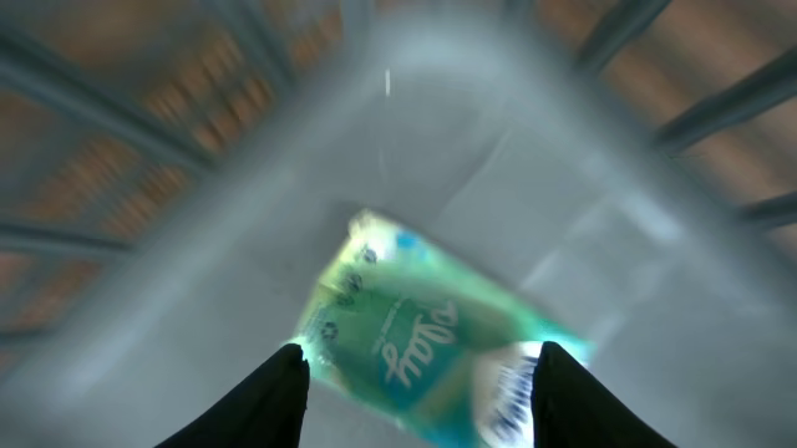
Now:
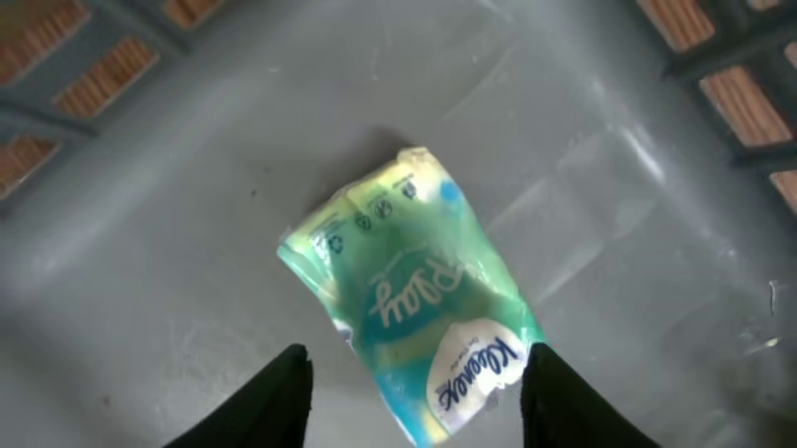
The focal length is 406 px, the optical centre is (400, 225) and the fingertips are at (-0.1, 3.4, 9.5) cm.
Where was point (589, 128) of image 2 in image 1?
[593, 198]
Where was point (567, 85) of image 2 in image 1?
[565, 163]
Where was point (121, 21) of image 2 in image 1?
[160, 155]
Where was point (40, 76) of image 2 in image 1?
[94, 209]
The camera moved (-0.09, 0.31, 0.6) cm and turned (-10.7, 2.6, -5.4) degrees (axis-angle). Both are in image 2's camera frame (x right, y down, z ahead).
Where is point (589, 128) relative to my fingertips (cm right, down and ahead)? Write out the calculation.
Match in image 1: (593, 198)
Lens distortion: small, but there's too little parallax to triangulate reliably
Depth by eye ~ 13.3 cm
Right of the camera = (x - centre x) * depth / focal length = (589 - 400) * 13.3 / 406 = 6.2 cm
Down from the camera = (y - centre y) * depth / focal length = (128 - 225) * 13.3 / 406 = -3.2 cm
From the fingertips = (right, down, depth) - fingertips = (6.2, -3.2, 13.3) - (-0.1, 3.4, 9.5) = (6.3, -6.6, 3.8) cm
Between the fingers? no
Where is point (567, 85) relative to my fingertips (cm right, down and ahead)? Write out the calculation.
Match in image 1: (565, 163)
Lens distortion: small, but there's too little parallax to triangulate reliably
Depth by eye ~ 13.1 cm
Right of the camera = (x - centre x) * depth / focal length = (567 - 400) * 13.1 / 406 = 5.4 cm
Down from the camera = (y - centre y) * depth / focal length = (85 - 225) * 13.1 / 406 = -4.5 cm
From the fingertips = (right, down, depth) - fingertips = (5.4, -4.5, 13.1) - (-0.1, 3.4, 9.5) = (5.5, -7.9, 3.6) cm
Between the fingers? no
